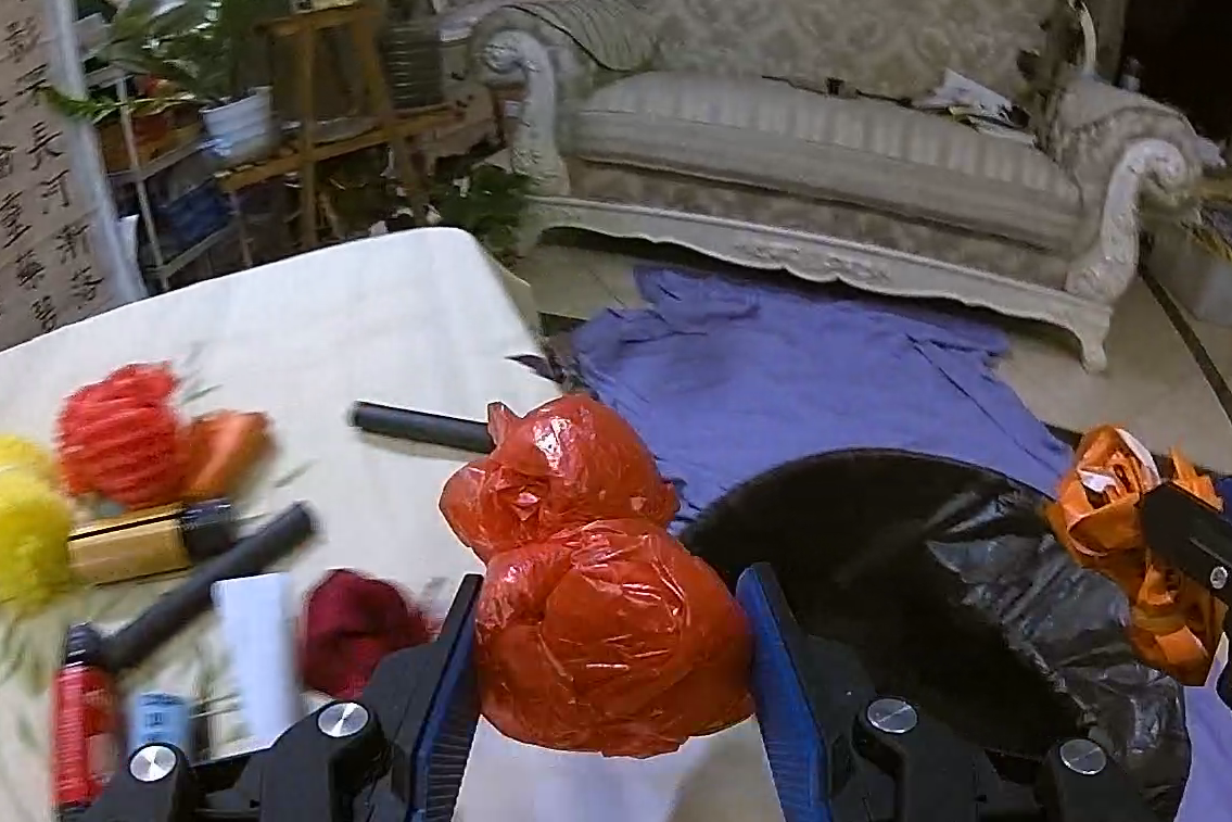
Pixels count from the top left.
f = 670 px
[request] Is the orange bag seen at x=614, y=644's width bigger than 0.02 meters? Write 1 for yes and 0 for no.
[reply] 1
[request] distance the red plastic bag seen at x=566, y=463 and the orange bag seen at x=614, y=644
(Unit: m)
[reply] My estimate is 0.038 meters.
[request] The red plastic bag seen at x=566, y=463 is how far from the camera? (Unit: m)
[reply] The camera is 0.125 meters from the red plastic bag seen at x=566, y=463.
